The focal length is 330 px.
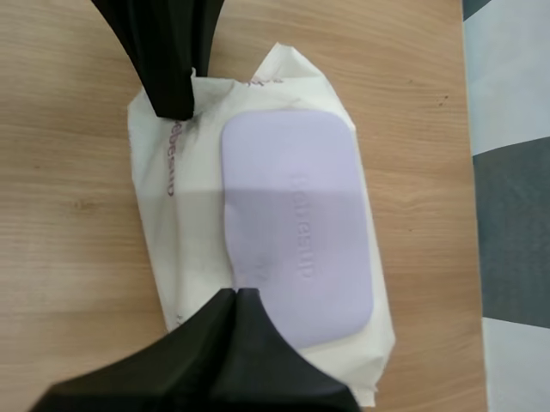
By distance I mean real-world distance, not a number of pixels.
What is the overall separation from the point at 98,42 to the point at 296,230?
0.562ft

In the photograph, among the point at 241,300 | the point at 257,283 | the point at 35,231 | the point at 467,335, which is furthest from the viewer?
the point at 467,335

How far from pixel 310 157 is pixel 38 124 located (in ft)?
0.512

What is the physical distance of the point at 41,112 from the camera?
187 millimetres

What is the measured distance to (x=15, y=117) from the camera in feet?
0.598

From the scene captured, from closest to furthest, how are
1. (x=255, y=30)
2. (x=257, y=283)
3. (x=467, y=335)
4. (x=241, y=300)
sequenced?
1. (x=241, y=300)
2. (x=257, y=283)
3. (x=255, y=30)
4. (x=467, y=335)

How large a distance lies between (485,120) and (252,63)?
22.5 centimetres

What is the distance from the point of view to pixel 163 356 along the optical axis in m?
0.065

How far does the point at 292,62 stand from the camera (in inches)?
7.29

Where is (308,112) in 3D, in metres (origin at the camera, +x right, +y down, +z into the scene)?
(0.014, -0.044, 0.151)

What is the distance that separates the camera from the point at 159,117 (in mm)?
177

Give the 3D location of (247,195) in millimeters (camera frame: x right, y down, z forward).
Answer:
(-12, -6, 141)

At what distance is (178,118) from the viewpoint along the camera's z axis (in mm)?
173

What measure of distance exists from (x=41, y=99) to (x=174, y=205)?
109 mm

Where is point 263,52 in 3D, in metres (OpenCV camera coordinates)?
(-0.011, -0.120, 0.253)

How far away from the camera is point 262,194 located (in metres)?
0.141

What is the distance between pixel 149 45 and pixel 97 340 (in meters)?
0.159

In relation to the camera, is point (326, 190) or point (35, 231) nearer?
point (326, 190)

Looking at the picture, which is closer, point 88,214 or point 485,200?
point 88,214

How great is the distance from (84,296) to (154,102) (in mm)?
114

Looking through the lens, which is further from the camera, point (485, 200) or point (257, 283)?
point (485, 200)

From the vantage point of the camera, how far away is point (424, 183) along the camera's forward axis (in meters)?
0.287

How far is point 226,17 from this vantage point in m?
0.242
